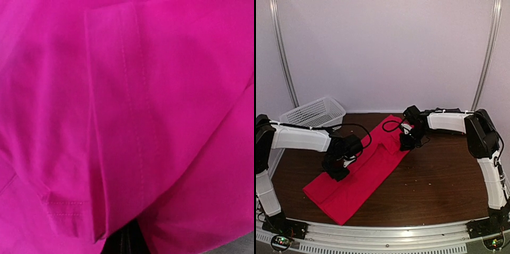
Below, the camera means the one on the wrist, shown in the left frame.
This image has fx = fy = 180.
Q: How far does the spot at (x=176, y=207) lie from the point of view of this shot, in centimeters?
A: 8 cm
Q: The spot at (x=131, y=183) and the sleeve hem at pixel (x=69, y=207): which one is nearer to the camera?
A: the spot at (x=131, y=183)
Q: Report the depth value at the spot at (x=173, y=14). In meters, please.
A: 0.06 m
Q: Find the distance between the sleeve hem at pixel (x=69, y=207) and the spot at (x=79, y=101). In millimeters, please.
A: 63 mm
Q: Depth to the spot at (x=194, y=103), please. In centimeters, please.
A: 7 cm
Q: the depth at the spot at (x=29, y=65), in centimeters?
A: 8 cm
